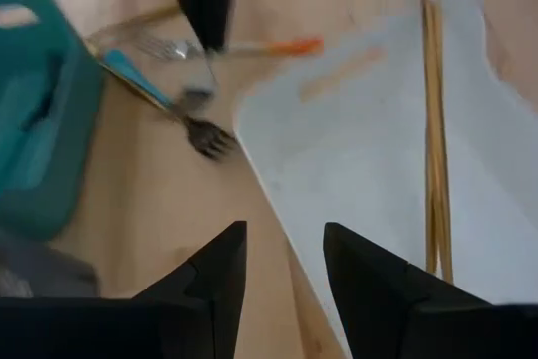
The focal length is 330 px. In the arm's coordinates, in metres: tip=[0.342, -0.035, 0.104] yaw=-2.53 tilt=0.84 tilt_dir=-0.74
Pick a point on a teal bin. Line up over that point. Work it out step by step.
Teal bin: at (22, 76)
Where the gripper would land: (318, 289)
Gap right in the image ≈ -0.277 m
Gap up in the image ≈ 0.210 m
Image right, in the arm's axes = (cos(yaw), sin(yaw)) = (cos(-2.53), sin(-2.53)) = (-0.819, -0.574)
Image up, in the arm's axes = (-sin(yaw), cos(yaw)) = (0.574, -0.819)
Move = gap right * image right + gap up * image up = -0.277 * (-0.819, -0.574) + 0.210 * (0.574, -0.819) = (0.347, -0.013) m
Target = tip + move = (0.342, -0.035) + (0.347, -0.013) = (0.689, -0.048) m
Distance to move = sqrt(0.347^2 + (-0.013)^2) = 0.347 m
Lined up already (within 0.02 m)? 0.347 >= 0.02, so no
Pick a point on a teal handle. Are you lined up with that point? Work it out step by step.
Teal handle: at (115, 59)
Where the gripper would land: (318, 289)
Gap right in the image ≈ -0.180 m
Gap up in the image ≈ 0.221 m
Image right, in the arm's axes = (cos(yaw), sin(yaw)) = (cos(-2.53), sin(-2.53)) = (-0.819, -0.574)
Image up, in the arm's axes = (-sin(yaw), cos(yaw)) = (0.574, -0.819)
Move = gap right * image right + gap up * image up = -0.180 * (-0.819, -0.574) + 0.221 * (0.574, -0.819) = (0.274, -0.078) m
Target = tip + move = (0.342, -0.035) + (0.274, -0.078) = (0.616, -0.113) m
Distance to move = sqrt(0.274^2 + (-0.078)^2) = 0.285 m
Lined up (within 0.02 m)? 0.285 >= 0.02, so no
